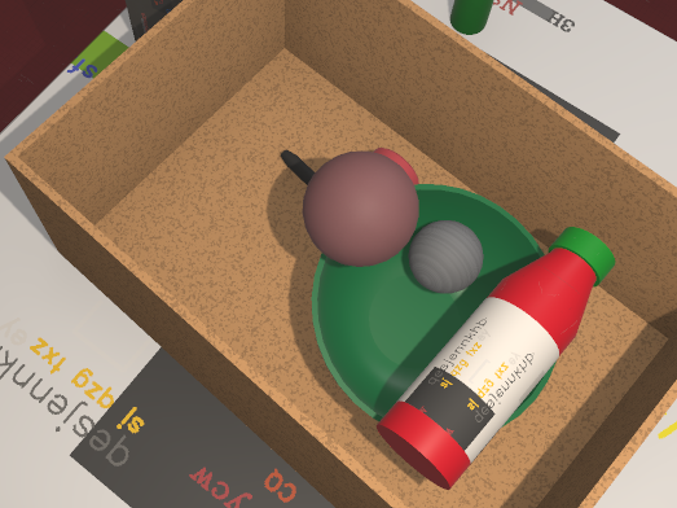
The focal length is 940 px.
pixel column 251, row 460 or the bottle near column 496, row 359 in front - The bottle near column 496, row 359
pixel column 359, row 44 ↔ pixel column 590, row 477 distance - 26.6 cm
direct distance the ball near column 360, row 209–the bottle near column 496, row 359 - 9.4 cm
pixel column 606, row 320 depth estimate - 54.9 cm
